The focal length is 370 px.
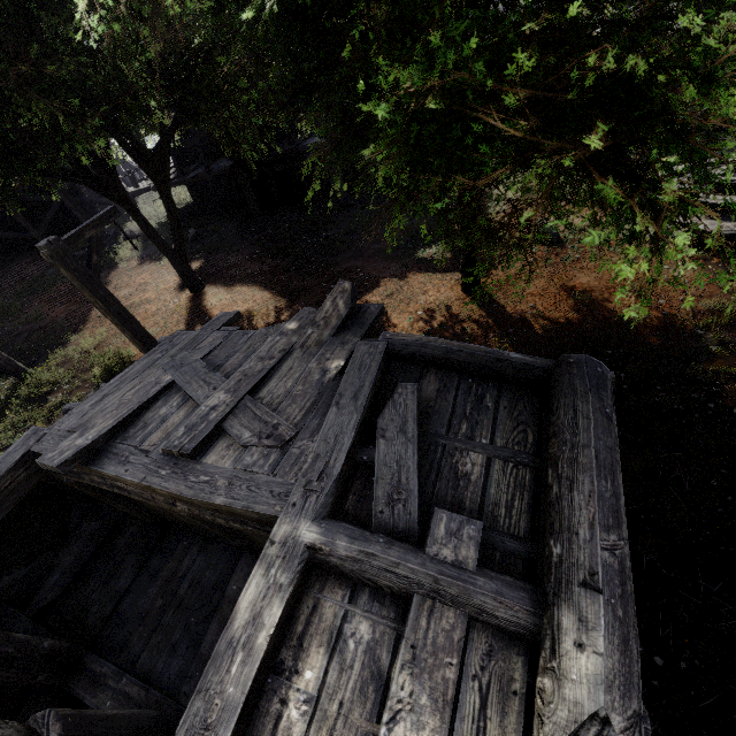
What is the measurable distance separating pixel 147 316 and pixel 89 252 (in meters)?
7.66

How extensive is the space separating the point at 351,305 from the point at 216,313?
28.9ft

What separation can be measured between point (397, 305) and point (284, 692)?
9.18 meters

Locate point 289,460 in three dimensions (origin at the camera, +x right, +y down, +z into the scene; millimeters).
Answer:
(-756, 888, 3531)

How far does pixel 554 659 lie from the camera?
7.29 feet

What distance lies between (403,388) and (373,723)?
249cm

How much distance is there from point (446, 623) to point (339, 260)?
12.2 m

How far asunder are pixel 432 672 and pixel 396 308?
8929 millimetres

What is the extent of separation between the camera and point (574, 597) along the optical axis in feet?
7.62

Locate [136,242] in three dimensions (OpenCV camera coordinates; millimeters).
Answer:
(-11935, -6486, 18953)

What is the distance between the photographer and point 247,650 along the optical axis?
2564 millimetres

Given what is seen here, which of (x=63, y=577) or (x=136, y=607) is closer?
(x=136, y=607)

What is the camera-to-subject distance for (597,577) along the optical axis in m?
2.33

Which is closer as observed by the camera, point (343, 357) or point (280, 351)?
point (343, 357)

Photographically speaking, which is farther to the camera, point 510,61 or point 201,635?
point 201,635

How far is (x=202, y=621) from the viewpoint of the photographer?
19.2 feet

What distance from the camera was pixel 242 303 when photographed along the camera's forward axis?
501 inches

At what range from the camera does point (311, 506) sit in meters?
3.15

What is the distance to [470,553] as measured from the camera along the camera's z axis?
2775 millimetres

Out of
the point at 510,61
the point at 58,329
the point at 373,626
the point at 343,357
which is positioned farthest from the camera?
the point at 58,329

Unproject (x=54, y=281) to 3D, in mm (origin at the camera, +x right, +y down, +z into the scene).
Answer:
(-15421, -4273, 18109)

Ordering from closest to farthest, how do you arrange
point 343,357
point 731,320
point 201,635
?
1. point 343,357
2. point 201,635
3. point 731,320

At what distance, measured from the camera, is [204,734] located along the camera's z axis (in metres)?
2.33
